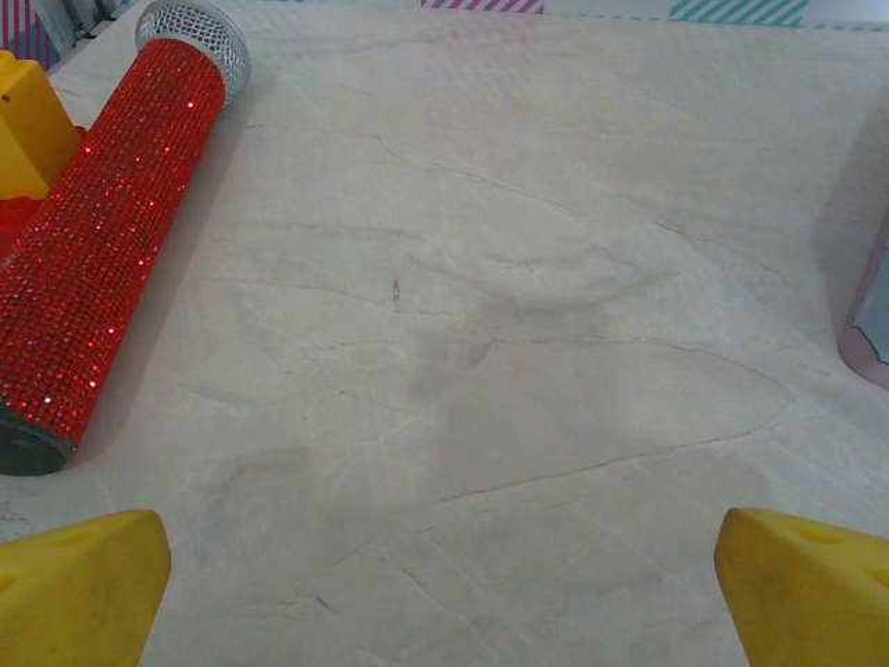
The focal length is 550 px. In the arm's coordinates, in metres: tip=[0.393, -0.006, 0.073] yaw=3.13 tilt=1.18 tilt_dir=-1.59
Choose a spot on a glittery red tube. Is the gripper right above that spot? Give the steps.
Glittery red tube: pixel (75, 271)
Going straight down, the gripper lands at: (435, 624)
Gap right in the image ≈ -0.110 m
Gap up in the image ≈ 0.089 m
Image right, in the arm's axes = (cos(yaw), sin(yaw)) = (cos(3.13), sin(3.13)) = (-1.000, 0.012)
Image up, in the arm's axes = (-sin(yaw), cos(yaw)) = (-0.012, -1.000)
Move = gap right × image right + gap up × image up = -0.110 × (-1.000, 0.012) + 0.089 × (-0.012, -1.000) = (0.109, -0.090) m
Target = tip + move = (0.393, -0.006) + (0.109, -0.090) = (0.502, -0.096) m
Length of the move = √(0.109² + (-0.090)²) = 0.141 m
Lined up (within 0.02 m)? 0.141 ≥ 0.02, so no
